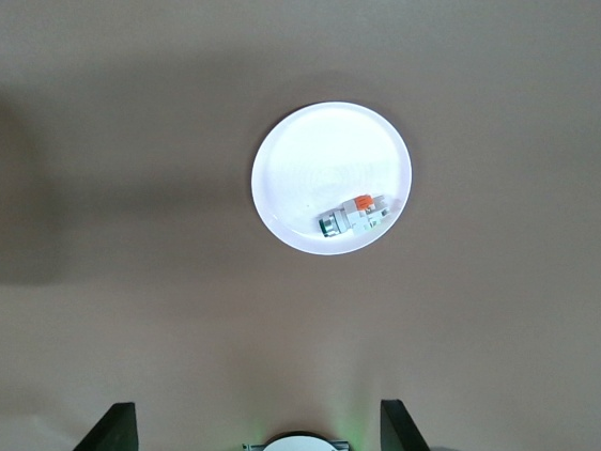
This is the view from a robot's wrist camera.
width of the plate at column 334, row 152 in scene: 18.6 cm
